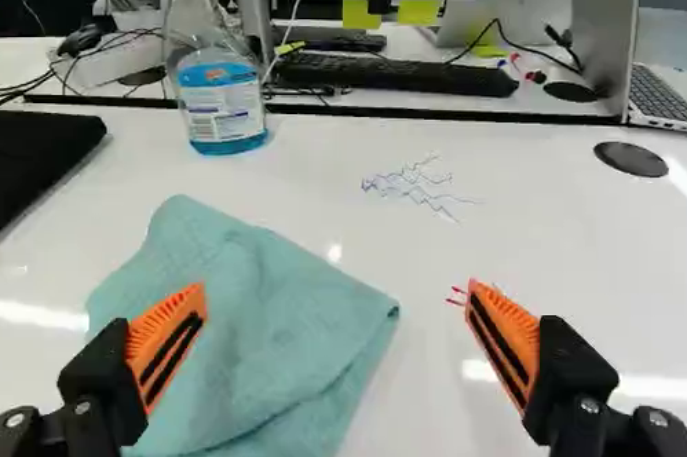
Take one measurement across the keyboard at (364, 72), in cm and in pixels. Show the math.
Physical size ~ 43.6 cm
Opposite edges: (277, 68), (515, 81)
Apparent size = sqrt((515 - 277)**2 + (81 - 68)**2) = 238 px
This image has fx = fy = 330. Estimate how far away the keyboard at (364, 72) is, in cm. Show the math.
Depth = focal length * physical size / apparent size = 330 * 43.6 / 238 = 60.5 cm
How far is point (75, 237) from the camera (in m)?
0.348
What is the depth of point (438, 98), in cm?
59.9
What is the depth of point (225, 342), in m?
0.228
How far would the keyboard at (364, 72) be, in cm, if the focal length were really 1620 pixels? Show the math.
Depth = focal length * physical size / apparent size = 1620 * 43.6 / 238 = 296.8 cm
